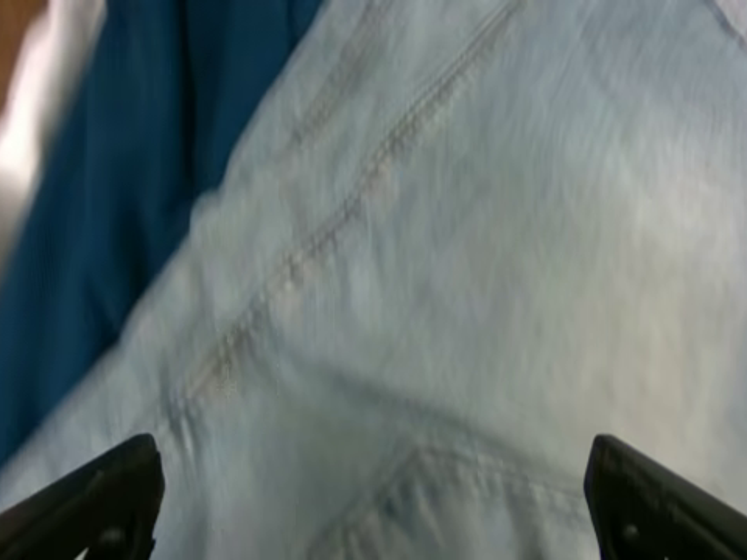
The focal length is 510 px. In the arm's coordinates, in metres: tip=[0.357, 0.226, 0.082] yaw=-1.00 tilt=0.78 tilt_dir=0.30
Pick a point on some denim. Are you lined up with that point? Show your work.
Denim: at (483, 279)
Going straight down, the gripper lands at: (328, 450)
Gap right in the picture ≈ 0.050 m
Gap up in the picture ≈ 0.055 m
Picture right, in the arm's axes = (cos(yaw), sin(yaw)) = (cos(-1.00), sin(-1.00)) = (0.540, -0.841)
Picture up, in the arm's axes = (-sin(yaw), cos(yaw)) = (0.841, 0.540)
Move = gap right · picture right + gap up · picture up = 0.050 · (0.540, -0.841) + 0.055 · (0.841, 0.540) = (0.073, -0.012) m
Target = tip + move = (0.357, 0.226) + (0.073, -0.012) = (0.430, 0.214) m
Distance to move = √(0.073² + (-0.012)²) = 0.074 m
Lined up (within 0.02 m)? 0.074 ≥ 0.02, so no
